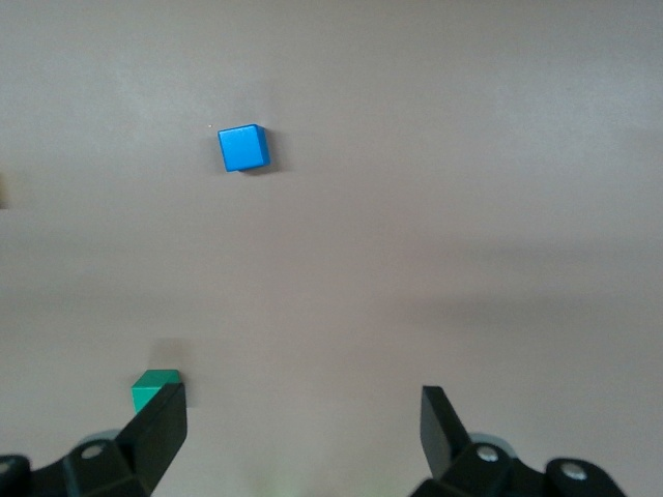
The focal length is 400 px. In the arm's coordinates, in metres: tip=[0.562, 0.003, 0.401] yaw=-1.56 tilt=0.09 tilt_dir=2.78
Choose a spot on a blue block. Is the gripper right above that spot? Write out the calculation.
Blue block: at (244, 150)
Spot straight below the gripper: (332, 235)
Error right in the image ~ -0.104 m
Error up in the image ~ 0.114 m
Image right, in the arm's axes = (cos(yaw), sin(yaw)) = (cos(-1.56), sin(-1.56)) = (0.011, -1.000)
Image up, in the arm's axes = (-sin(yaw), cos(yaw)) = (1.000, 0.011)
Move = error right * image right + error up * image up = -0.104 * (0.011, -1.000) + 0.114 * (1.000, 0.011) = (0.113, 0.105) m
New position = tip + move = (0.562, 0.003) + (0.113, 0.105) = (0.675, 0.108) m
Length of the move = sqrt(0.113**2 + 0.105**2) = 0.154 m
Lined up (within 0.02 m)? 0.154 >= 0.02, so no
